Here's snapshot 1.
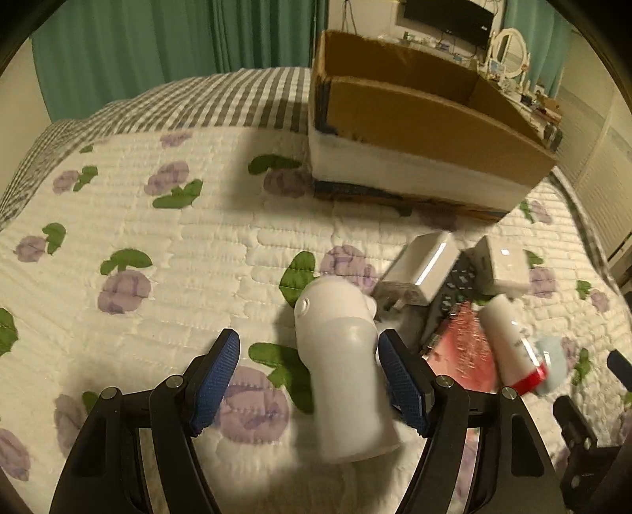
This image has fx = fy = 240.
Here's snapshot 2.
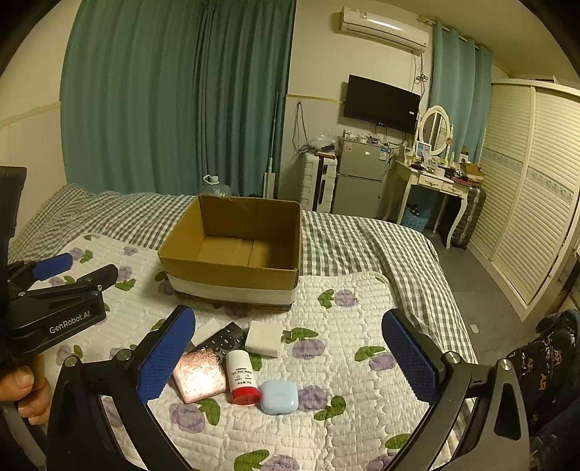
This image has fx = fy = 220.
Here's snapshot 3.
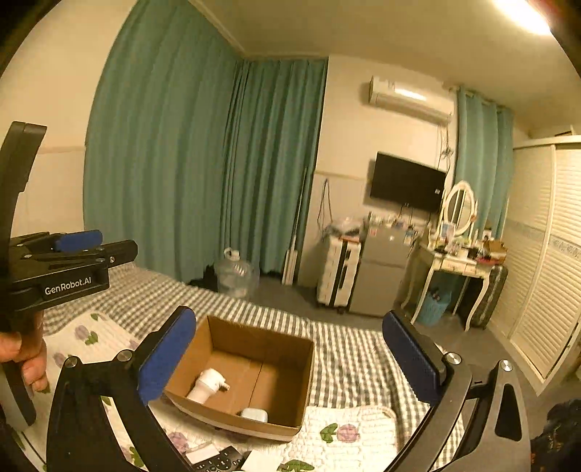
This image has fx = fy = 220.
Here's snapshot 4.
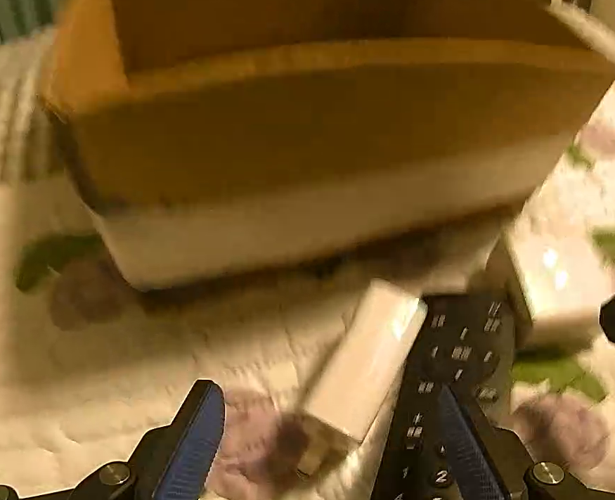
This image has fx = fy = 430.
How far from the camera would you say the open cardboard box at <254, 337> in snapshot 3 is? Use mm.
405 millimeters
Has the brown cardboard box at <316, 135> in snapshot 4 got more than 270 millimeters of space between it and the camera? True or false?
False
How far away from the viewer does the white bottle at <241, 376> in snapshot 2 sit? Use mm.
244 millimeters
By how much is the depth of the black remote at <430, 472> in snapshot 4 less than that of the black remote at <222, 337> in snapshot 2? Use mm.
196 millimeters
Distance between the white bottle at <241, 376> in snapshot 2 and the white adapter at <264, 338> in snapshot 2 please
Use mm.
77 millimeters
